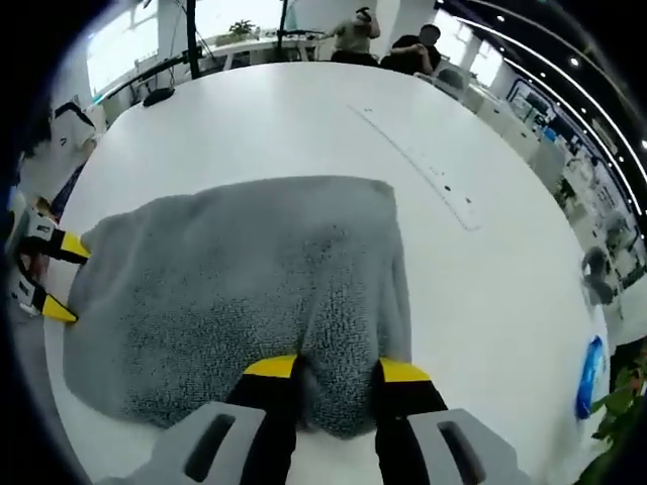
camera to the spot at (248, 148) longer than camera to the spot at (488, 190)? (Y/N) N.
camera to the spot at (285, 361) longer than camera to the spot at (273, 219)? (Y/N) N.
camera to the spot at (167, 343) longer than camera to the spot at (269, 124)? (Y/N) N.
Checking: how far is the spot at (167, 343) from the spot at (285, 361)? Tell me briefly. 8.0 centimetres
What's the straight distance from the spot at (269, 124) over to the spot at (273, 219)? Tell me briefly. Roughly 19.1 centimetres in a straight line.
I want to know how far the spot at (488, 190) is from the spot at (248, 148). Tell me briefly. 35.1 centimetres
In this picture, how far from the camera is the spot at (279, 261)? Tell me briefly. About 12.9 centimetres from the camera.
